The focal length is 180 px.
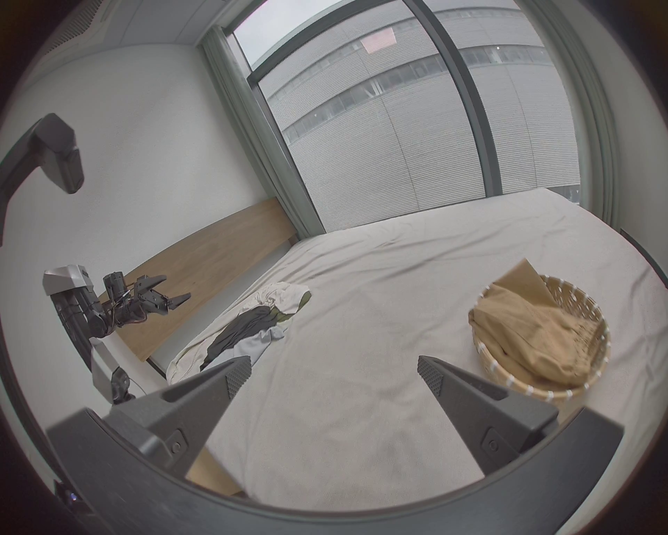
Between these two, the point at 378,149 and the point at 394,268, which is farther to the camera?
the point at 378,149

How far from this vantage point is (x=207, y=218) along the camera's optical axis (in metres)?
1.062

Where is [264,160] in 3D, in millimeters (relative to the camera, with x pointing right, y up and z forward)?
(-567, 892, 1300)

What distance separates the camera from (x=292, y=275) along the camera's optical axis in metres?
1.000

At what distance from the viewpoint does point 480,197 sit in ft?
3.179

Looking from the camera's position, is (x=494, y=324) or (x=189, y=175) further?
(x=189, y=175)

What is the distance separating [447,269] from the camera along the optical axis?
1.681ft

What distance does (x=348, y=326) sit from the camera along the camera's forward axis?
1.646ft

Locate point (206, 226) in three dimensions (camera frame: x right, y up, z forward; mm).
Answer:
(-822, 272, 1007)

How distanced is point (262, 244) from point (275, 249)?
156mm

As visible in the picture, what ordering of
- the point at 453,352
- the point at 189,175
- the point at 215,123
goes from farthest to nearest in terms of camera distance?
the point at 215,123 > the point at 189,175 > the point at 453,352

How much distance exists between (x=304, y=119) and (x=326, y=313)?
148.5cm

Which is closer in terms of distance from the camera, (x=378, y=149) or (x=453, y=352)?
(x=453, y=352)

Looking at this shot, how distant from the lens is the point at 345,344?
0.448 m

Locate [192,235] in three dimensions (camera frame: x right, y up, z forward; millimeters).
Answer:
(-861, 203, 929)

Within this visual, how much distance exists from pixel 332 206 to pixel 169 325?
4.673 ft

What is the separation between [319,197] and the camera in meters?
1.503

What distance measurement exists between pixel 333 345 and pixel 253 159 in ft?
5.352

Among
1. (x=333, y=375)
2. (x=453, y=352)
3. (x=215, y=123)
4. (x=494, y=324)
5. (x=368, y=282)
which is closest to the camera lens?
(x=494, y=324)

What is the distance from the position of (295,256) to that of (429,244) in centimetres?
90.1

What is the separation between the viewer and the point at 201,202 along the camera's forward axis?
3.375ft

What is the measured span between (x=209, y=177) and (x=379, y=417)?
5.216 ft

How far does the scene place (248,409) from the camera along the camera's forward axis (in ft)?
1.186
